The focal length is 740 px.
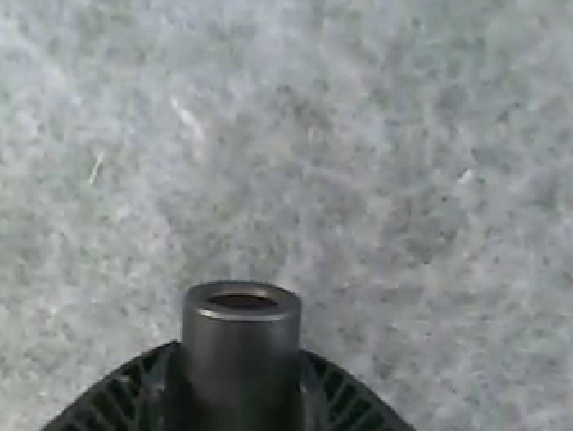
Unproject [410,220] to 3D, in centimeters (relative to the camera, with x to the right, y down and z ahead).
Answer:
(2.2, 0.1, 13.3)

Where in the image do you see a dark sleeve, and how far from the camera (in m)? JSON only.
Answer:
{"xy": [236, 407], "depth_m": 0.112}

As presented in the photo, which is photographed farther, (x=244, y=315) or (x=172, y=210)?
(x=172, y=210)

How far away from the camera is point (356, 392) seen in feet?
0.370

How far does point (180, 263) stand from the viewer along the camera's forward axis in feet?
0.442

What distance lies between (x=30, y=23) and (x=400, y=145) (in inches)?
2.69

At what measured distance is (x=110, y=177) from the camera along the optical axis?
133mm

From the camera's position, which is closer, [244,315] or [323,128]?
[244,315]

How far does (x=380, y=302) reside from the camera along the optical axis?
0.134 m

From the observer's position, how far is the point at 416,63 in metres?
0.130

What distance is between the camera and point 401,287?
0.439 ft

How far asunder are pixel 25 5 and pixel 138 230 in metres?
0.043

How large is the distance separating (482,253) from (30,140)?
84 millimetres

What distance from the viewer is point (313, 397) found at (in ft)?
0.369

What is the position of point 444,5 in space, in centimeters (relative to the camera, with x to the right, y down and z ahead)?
(2.7, -3.6, 12.9)

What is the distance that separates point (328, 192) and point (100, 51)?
0.047 m

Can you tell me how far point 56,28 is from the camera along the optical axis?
131 millimetres
